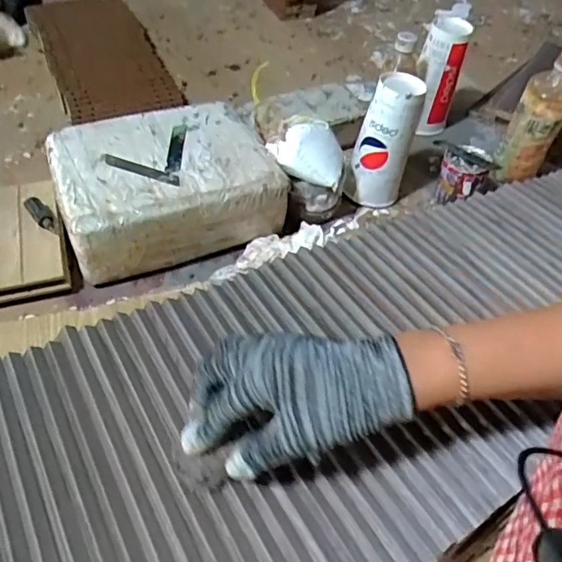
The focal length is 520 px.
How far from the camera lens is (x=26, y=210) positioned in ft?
2.10

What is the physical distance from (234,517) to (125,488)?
81 mm

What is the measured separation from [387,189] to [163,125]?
324mm

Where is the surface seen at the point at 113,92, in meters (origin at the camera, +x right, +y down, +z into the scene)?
(-0.275, -0.309, 0.847)

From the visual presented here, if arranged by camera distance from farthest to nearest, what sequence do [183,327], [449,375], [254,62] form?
[254,62], [183,327], [449,375]

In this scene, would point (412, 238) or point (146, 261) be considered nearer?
point (412, 238)

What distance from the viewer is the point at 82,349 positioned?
17.83 inches

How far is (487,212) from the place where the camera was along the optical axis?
23.73 inches

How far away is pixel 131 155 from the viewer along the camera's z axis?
0.64 meters

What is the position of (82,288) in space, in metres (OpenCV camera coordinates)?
(-0.241, 0.009, 0.627)

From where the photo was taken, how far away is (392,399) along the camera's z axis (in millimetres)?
308

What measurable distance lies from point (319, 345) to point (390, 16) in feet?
3.67

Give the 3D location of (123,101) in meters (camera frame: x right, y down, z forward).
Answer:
(-0.256, -0.293, 0.843)

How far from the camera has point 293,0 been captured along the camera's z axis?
1099mm

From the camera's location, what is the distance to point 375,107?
678 mm

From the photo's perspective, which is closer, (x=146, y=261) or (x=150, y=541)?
(x=150, y=541)

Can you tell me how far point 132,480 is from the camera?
37.2 centimetres

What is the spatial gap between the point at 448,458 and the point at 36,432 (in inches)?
12.38

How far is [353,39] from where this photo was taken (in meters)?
1.12

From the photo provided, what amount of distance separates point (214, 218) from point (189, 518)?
1.189ft

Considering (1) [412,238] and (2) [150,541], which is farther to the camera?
(1) [412,238]

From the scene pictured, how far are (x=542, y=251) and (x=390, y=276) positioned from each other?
7.18 inches

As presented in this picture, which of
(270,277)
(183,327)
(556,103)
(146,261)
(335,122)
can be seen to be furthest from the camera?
(335,122)
